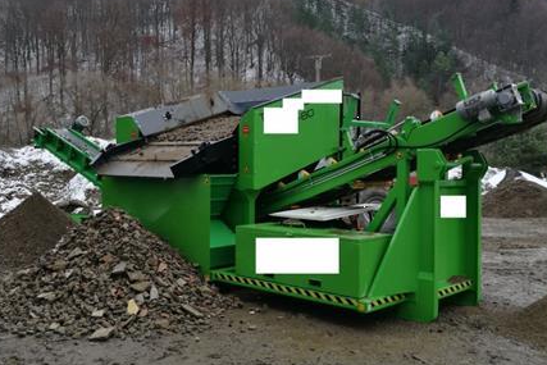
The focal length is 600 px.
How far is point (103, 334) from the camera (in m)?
4.410
